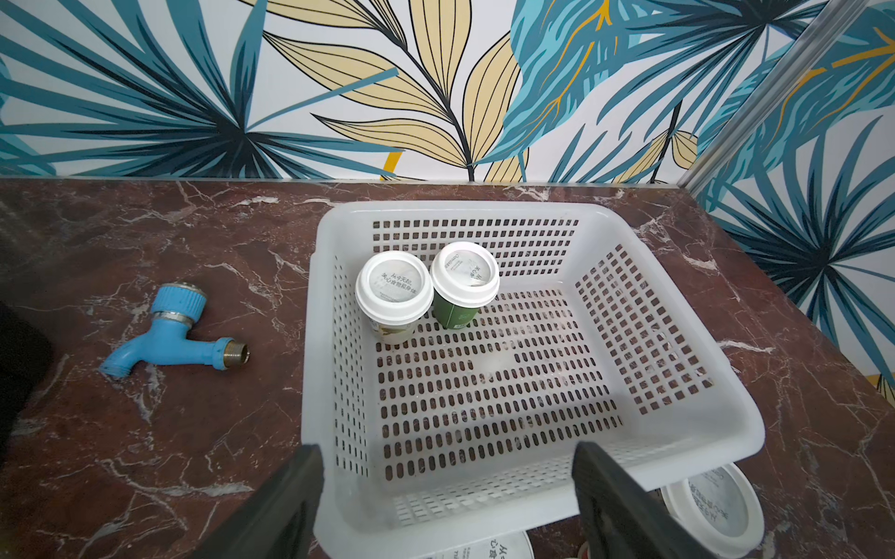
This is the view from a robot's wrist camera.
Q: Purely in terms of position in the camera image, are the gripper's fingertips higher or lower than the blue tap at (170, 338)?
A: Lower
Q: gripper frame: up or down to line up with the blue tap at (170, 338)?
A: Down
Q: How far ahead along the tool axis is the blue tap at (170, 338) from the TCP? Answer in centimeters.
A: 16.6 centimeters
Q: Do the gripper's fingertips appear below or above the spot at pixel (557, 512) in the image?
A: Above
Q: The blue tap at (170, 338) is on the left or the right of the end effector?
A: Left
